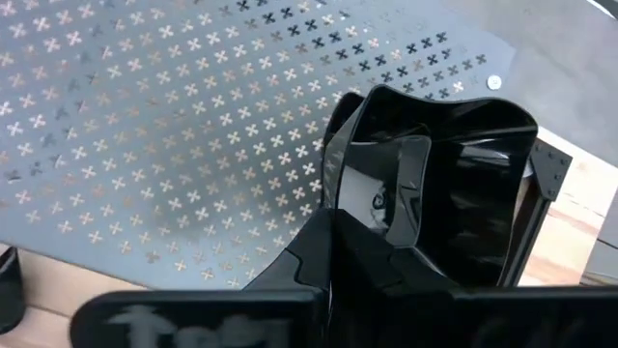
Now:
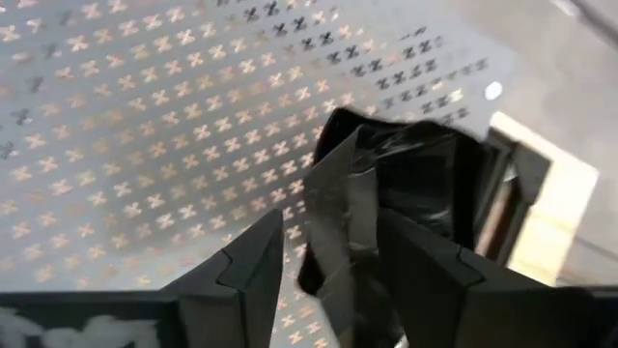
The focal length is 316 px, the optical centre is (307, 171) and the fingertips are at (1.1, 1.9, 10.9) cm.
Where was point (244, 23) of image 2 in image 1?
[263, 25]
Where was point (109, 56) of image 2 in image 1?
[150, 55]
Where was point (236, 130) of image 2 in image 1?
[255, 117]
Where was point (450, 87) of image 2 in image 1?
[452, 79]
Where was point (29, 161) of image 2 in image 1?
[93, 162]
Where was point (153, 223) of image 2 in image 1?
[191, 216]
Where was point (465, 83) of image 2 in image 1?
[467, 75]
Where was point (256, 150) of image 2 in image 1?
[272, 135]
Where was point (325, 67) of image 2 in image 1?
[334, 62]
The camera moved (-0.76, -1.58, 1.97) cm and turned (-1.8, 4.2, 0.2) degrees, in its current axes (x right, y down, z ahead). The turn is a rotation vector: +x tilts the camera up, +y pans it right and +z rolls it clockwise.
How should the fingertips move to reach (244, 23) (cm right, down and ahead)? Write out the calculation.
Same point in image 1: (263, 25)
Lens distortion: small
With the camera's turn undone = (263, 25) rotated by (1.8, -4.2, -0.2) degrees = (238, 11)
Shift in y = 11 - 23 = -12 px
Pixels from centre = 11 - 171 = -160 px
Depth = (focal length * move down - pixels from centre * move ahead) / shift = (316 * (-1.58) - (-160) * 1.97) / (-12) = (-499.28 - (-315.2)) / (-12) = -184.08 / (-12) = 15.3 cm
Right of the camera = (x - centre x) * depth / focal length = (244 - 307) * 15.3 / 316 = -3.1 cm
Down from the camera = (y - centre y) * depth / focal length = (23 - 171) * 15.3 / 316 = -7.2 cm
From the fingertips = (right, down, depth) - fingertips = (-3.1, -7.2, 15.3) - (1.1, 1.9, 10.9) = (-4.2, -9.1, 4.4) cm
Is that point where the fingertips would close? no
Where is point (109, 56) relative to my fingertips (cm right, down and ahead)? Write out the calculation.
Same point in image 1: (150, 55)
Lens distortion: small
With the camera's turn undone = (150, 55) rotated by (1.8, -4.2, -0.2) degrees = (117, 39)
Shift in y = 39 - 56 = -17 px
Pixels from centre = 39 - 171 = -132 px
Depth = (focal length * move down - pixels from centre * move ahead) / shift = (316 * (-1.58) - (-132) * 1.97) / (-17) = (-499.28 - (-260.04)) / (-17) = -239.24 / (-17) = 14.1 cm
Right of the camera = (x - centre x) * depth / focal length = (109 - 307) * 14.1 / 316 = -8.8 cm
Down from the camera = (y - centre y) * depth / focal length = (56 - 171) * 14.1 / 316 = -5.1 cm
From the fingertips = (right, down, depth) - fingertips = (-8.8, -5.1, 14.1) - (1.1, 1.9, 10.9) = (-9.9, -7.0, 3.2) cm
Is that point where the fingertips would close? no
